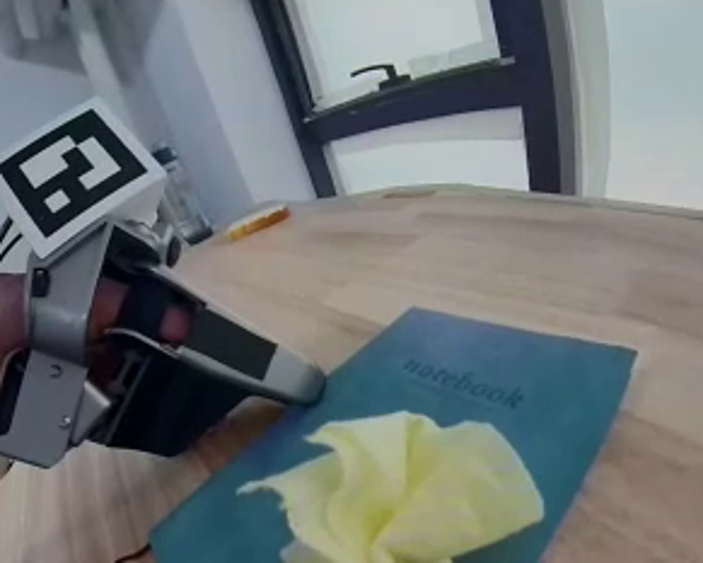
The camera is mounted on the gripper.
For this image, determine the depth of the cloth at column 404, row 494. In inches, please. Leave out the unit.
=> 3.5
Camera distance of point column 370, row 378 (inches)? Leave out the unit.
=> 7.7
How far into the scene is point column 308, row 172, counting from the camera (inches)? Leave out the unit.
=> 57.9
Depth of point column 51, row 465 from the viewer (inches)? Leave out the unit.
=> 4.8
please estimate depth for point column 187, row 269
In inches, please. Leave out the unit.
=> 27.3
